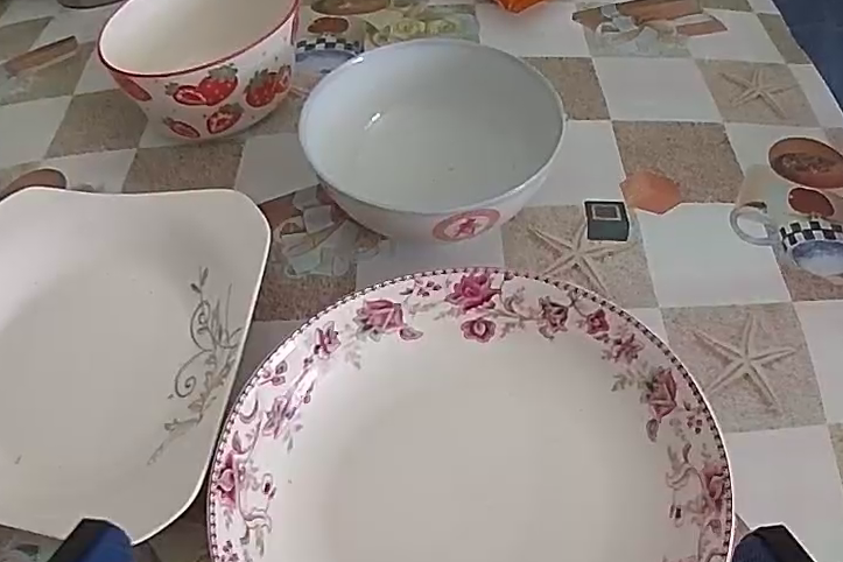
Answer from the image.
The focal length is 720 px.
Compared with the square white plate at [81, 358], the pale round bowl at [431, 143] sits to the right in the photo.
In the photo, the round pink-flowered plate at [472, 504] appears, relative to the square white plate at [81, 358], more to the right.
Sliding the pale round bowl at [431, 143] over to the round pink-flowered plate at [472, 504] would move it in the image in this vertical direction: down.
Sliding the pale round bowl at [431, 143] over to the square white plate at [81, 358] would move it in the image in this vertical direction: down.
